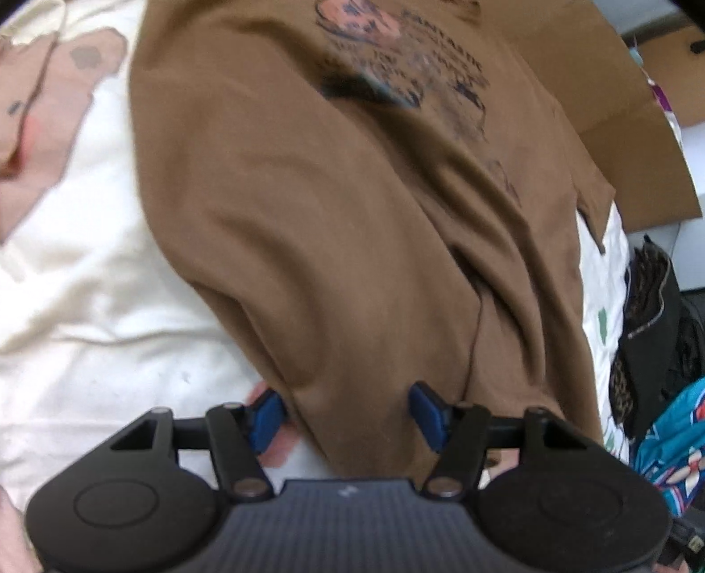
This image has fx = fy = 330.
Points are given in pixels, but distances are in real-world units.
From the spot at column 365, row 54 to the spot at column 127, row 211 it is 205 millimetres.
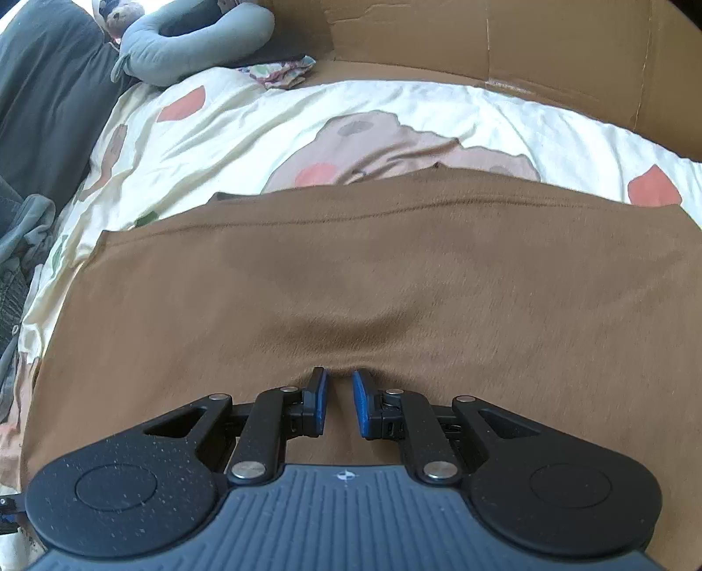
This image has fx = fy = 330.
From the spot at column 206, row 221 to the spot at column 613, row 151 it is 354 millimetres.
